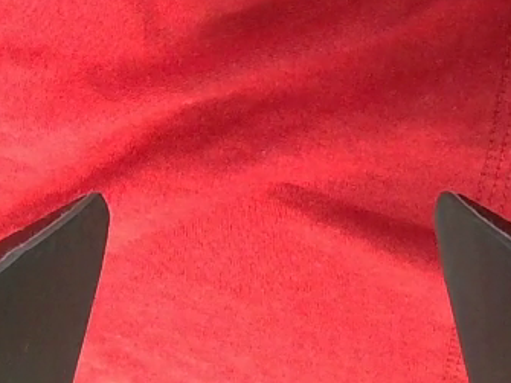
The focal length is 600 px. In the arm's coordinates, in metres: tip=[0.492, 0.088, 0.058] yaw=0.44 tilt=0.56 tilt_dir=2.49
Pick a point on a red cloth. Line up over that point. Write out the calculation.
Red cloth: pixel (267, 32)
Where the gripper would land: (303, 155)
Error right in the picture ≈ -0.011 m
Error up in the picture ≈ 0.037 m
Picture right, in the arm's axes = (cos(yaw), sin(yaw)) = (cos(0.44), sin(0.44)) = (0.905, 0.426)
Picture up, in the arm's axes = (-sin(yaw), cos(yaw)) = (-0.426, 0.905)
Move = error right × picture right + error up × picture up = -0.011 × (0.905, 0.426) + 0.037 × (-0.426, 0.905) = (-0.026, 0.029) m
Goal = tip + move = (0.492, 0.088) + (-0.026, 0.029) = (0.466, 0.117) m
Distance to move = √((-0.026)² + 0.029²) = 0.039 m
Lined up before the move (within 0.02 m)? 0.039 ≥ 0.02, so no
